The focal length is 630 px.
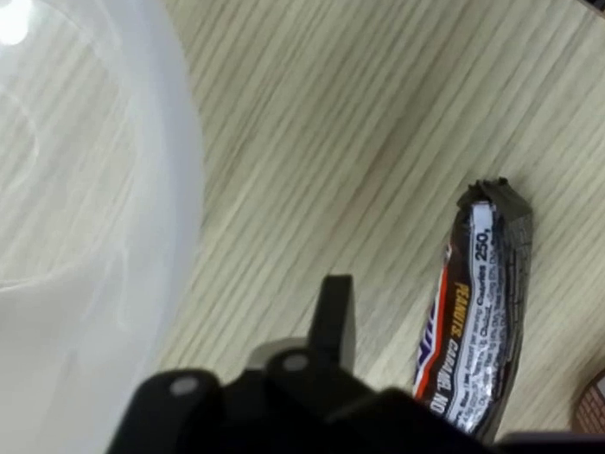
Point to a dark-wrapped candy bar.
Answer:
(469, 311)

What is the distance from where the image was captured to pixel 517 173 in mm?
213

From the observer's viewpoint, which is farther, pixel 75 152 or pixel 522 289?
pixel 75 152

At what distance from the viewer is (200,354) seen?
246 millimetres

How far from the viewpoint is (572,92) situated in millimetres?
204

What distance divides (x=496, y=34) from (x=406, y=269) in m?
0.088

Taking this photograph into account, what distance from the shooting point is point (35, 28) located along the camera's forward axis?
0.753 ft

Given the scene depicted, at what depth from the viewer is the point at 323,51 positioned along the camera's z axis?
215 mm

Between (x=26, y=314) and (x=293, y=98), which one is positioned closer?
(x=293, y=98)

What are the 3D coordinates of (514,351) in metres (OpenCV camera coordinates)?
(0.069, 0.041, 0.199)

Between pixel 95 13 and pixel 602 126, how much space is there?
175 millimetres

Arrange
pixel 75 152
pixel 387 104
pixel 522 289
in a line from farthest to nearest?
pixel 75 152 > pixel 387 104 > pixel 522 289

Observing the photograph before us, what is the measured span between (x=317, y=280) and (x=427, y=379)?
53mm

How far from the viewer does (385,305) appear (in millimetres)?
231

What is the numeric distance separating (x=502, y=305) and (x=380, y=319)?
53 millimetres

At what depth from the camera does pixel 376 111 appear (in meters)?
0.217

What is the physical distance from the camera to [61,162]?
0.783 ft

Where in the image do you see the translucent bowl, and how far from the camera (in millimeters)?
(170, 180), 157 millimeters

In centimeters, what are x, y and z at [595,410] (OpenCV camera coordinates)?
(10.3, 6.5, 20.9)
